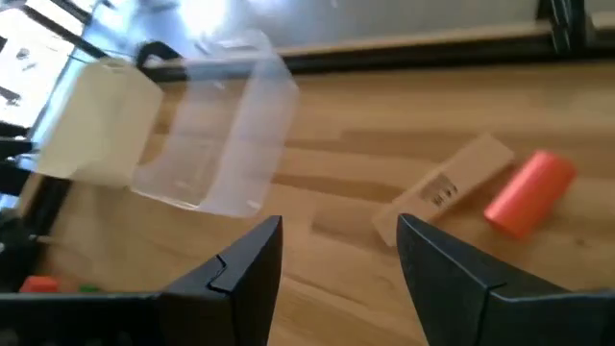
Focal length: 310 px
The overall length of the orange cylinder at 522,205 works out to 66 mm.
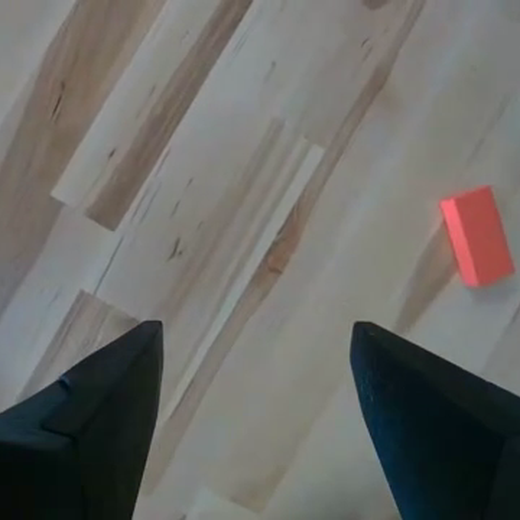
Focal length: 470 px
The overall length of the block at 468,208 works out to 63 mm.
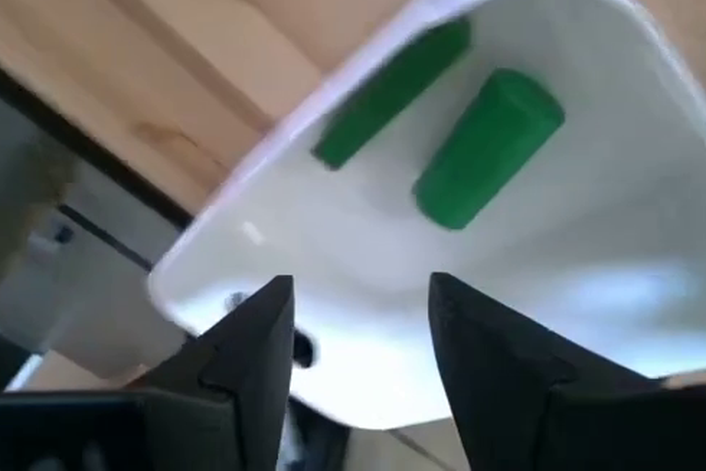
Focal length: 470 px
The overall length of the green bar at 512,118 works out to 66 mm.
